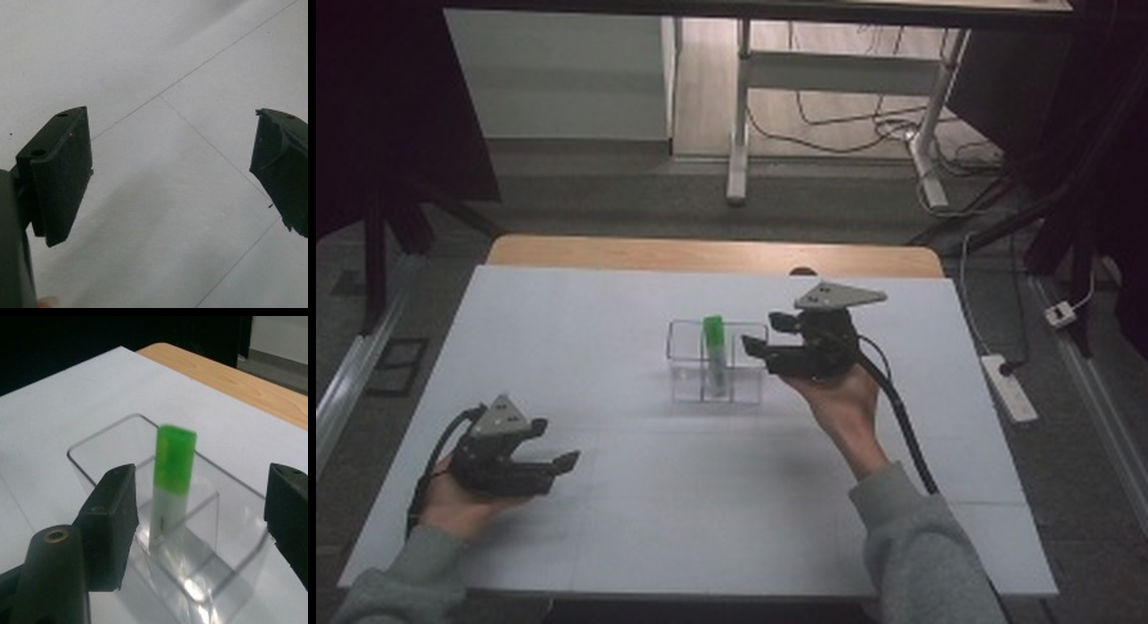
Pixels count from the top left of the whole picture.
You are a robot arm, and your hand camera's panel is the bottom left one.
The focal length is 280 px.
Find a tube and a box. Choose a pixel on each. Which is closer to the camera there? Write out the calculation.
Tube: at (175, 466), depth ≈ 17.0 cm
Box: at (98, 447), depth ≈ 19.6 cm
Depths: 17.0 < 19.6
Closer to the camera: tube
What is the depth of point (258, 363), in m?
1.734
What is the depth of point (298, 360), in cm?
155.9
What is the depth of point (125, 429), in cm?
20.6
